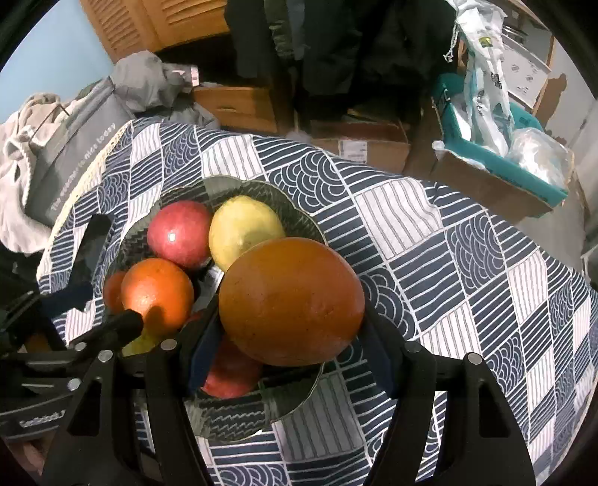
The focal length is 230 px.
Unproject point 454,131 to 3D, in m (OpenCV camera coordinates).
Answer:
(0.284, -0.188, 0.286)

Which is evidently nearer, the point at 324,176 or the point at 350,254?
the point at 350,254

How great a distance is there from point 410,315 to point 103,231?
40.2 cm

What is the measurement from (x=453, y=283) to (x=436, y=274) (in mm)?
23

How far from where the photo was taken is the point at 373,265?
0.195m

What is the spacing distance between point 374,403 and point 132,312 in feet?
0.596

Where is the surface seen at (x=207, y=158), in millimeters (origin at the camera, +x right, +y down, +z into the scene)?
(-104, -106, 268)

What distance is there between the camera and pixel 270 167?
0.832 ft

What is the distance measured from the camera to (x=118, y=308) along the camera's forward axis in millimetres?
170

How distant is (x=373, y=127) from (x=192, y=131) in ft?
1.623

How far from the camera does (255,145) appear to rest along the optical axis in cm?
26.3

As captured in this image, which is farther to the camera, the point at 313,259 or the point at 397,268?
the point at 397,268

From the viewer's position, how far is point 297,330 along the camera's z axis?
3.21 inches

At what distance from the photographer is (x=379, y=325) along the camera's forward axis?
8.6 cm

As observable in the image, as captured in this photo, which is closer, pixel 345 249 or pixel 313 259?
pixel 313 259

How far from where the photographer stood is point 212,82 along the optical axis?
0.666 meters

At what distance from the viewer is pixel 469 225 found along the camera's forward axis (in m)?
0.186

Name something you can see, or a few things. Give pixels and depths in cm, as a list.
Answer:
- tabletop (448, 262): 17.9 cm
